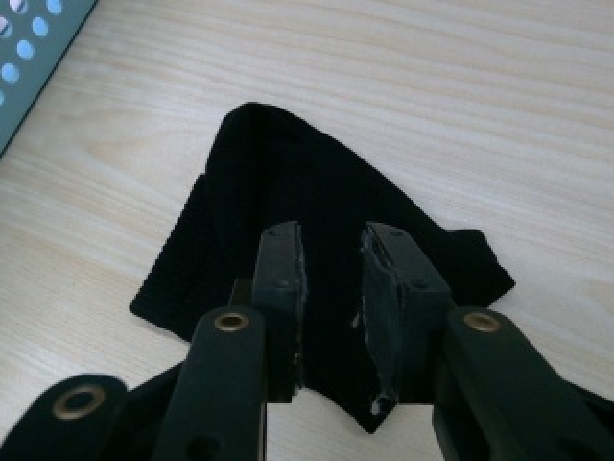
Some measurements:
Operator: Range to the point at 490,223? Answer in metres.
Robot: 0.184m.
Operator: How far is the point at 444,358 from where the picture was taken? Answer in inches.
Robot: 2.9in.
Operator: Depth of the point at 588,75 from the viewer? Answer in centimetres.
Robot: 20.0cm.
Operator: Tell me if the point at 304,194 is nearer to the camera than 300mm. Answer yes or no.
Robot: Yes.
